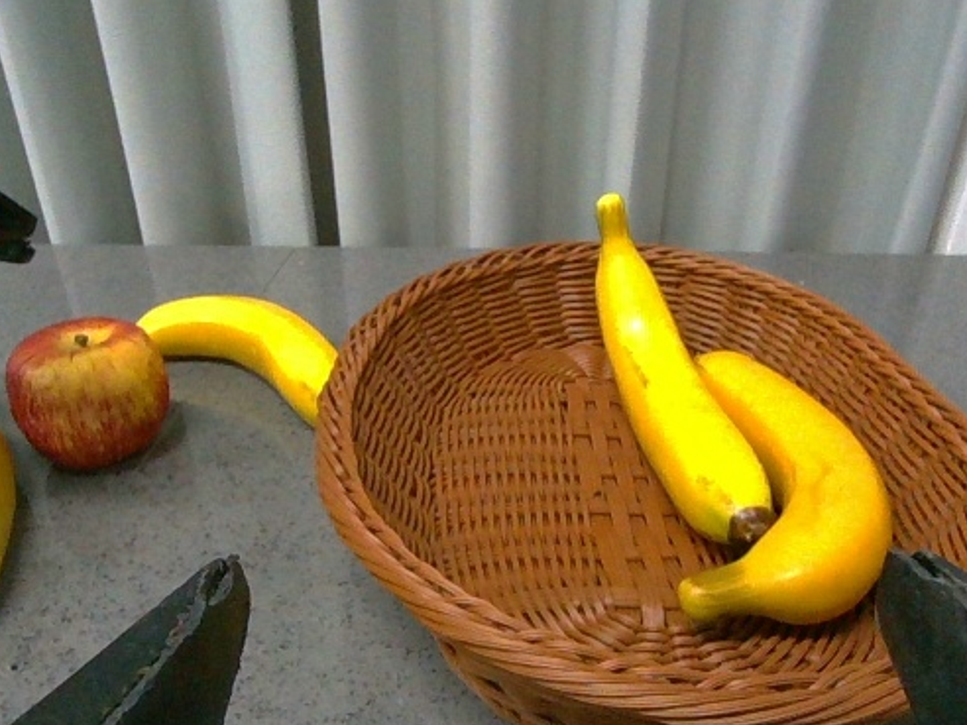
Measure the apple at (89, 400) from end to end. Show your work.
Physical size: about 7.3 cm
Endpoints: (73, 318), (103, 467)
Size in pixels = sqrt((103 - 73)^2 + (467 - 318)^2) = 152 px
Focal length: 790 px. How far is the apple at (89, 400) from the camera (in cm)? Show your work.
Distance = focal length * physical size / size in pixels = 790 * 7.3 / 152 = 37.9 cm
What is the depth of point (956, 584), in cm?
8.7
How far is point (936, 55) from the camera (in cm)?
60.5
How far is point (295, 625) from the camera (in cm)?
29.7
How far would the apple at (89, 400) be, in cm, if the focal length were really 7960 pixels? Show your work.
Distance = focal length * physical size / size in pixels = 7960 * 7.3 / 152 = 382.3 cm
